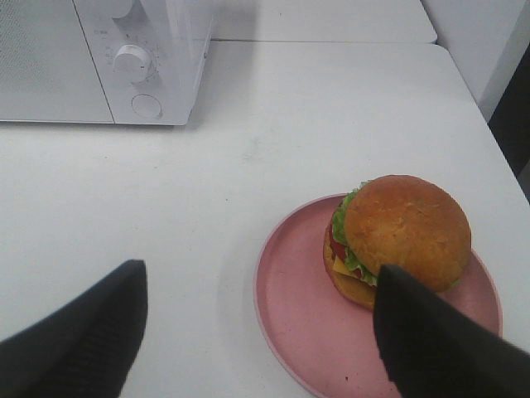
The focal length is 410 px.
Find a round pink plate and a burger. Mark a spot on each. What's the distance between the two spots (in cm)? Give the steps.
Round pink plate: pixel (315, 332), depth ~ 35.5 cm
Burger: pixel (399, 239), depth ~ 31.0 cm
Difference in the image plane ~ 10.3 cm
Depth difference = 35.5 - 31.0 = 4.5 cm
Distance = sqrt(difference in the image plane**2 + depth difference**2) = sqrt(10.3**2 + 4.5**2) = 11.2 cm
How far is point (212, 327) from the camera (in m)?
0.365
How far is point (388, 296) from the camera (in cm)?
11.2
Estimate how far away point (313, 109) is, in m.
0.574
